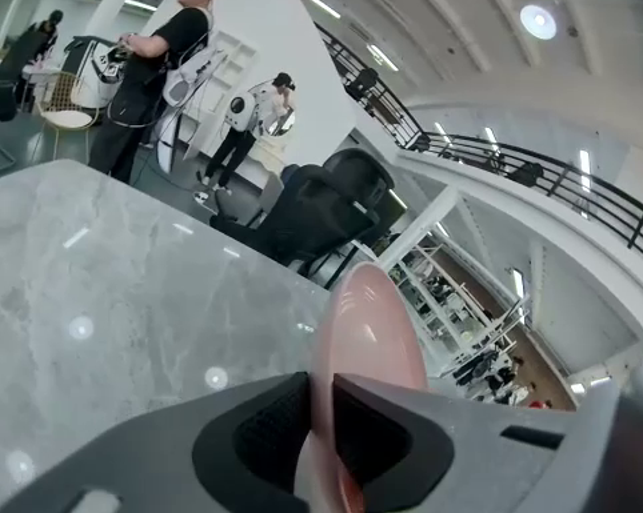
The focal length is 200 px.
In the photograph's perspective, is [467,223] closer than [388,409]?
No

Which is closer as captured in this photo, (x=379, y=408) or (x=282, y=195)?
(x=379, y=408)

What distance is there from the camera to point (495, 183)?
94.02 inches

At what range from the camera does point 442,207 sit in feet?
10.499

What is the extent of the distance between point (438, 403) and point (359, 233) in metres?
0.944

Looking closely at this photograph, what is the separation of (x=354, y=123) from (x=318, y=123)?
0.638 metres

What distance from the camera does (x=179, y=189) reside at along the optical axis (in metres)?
1.852

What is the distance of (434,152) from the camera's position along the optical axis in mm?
4181

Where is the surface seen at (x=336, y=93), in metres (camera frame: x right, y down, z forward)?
(0.250, -2.596, 2.766)

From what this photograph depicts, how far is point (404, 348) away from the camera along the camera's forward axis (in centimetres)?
18.9

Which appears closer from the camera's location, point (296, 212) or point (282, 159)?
point (296, 212)

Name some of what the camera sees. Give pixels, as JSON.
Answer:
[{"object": "plate", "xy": [363, 319]}]

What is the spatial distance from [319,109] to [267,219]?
303.0cm

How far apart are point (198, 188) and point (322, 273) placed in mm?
1835

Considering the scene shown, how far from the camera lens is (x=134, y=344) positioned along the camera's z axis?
7.25 inches

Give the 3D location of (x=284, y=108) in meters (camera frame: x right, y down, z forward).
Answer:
(-0.439, -1.837, 2.194)

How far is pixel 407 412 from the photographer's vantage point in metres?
0.056

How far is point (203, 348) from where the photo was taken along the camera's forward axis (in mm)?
252
